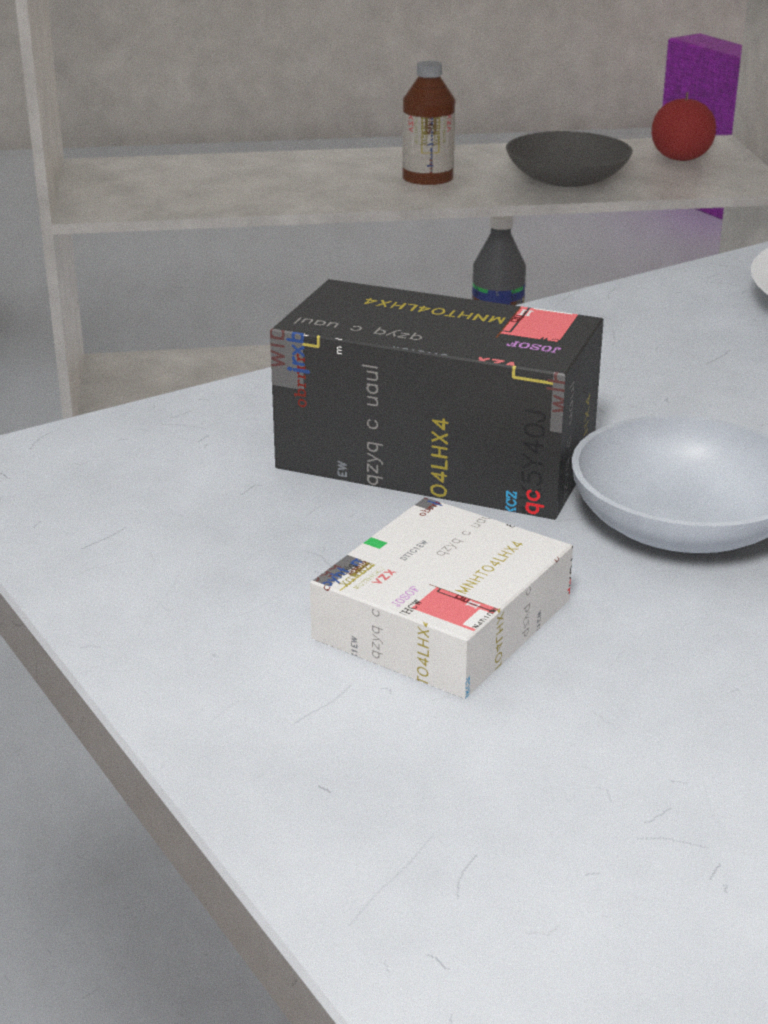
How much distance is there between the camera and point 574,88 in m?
4.034

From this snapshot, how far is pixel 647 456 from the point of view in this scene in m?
0.721

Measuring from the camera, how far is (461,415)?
0.686 m

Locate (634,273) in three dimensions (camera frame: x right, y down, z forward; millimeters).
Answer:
(515, -490, 3173)

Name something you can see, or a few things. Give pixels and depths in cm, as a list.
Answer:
- bowl [677, 481]: 71.6 cm

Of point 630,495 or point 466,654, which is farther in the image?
point 630,495

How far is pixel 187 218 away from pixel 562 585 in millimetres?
1249

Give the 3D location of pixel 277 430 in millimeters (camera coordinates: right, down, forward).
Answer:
(-50, -38, 726)

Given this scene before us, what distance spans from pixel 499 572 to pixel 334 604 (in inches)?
2.59

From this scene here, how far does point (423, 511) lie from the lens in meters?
0.645

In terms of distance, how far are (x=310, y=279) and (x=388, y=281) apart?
15.9cm

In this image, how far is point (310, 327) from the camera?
702 millimetres

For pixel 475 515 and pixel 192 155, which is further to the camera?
pixel 192 155

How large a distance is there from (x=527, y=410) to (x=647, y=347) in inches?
8.40

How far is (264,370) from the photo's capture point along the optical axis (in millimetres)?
835

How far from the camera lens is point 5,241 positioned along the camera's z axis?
3.339m

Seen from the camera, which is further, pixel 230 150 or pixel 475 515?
pixel 230 150

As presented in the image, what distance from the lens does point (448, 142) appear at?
1873 mm
